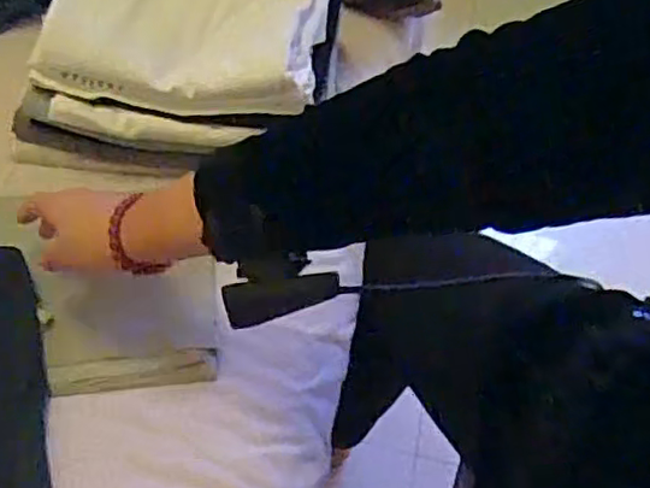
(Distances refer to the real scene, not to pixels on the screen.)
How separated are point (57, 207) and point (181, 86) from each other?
14.1cm

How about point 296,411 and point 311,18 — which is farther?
point 311,18

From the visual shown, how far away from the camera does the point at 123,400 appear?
54.5 centimetres

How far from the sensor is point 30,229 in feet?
1.845

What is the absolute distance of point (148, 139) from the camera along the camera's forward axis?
2.085ft

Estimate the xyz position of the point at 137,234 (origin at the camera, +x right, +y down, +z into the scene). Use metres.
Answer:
(-0.119, -0.006, 0.456)

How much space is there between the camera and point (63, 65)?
60.5cm

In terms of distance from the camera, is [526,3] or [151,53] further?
[526,3]

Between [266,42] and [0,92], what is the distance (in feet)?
1.818

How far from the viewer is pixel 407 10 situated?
85.9 centimetres

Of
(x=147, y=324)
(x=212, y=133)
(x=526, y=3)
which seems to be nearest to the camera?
(x=147, y=324)

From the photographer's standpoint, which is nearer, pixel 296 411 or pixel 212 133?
pixel 296 411

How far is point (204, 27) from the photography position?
2.103 feet

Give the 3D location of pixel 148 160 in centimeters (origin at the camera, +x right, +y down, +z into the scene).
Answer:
(-16.0, -7.4, 65.5)

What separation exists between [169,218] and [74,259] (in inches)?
5.73

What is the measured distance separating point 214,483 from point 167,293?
148 millimetres

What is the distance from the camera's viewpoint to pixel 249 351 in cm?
56.7

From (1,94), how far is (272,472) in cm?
73.3

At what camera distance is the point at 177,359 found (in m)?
0.557

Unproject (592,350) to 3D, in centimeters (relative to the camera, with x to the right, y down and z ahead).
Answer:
(17.9, 7.3, 51.5)

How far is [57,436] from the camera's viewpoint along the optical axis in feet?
1.739

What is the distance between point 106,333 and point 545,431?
328mm

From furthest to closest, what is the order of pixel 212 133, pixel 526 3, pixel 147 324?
1. pixel 526 3
2. pixel 212 133
3. pixel 147 324
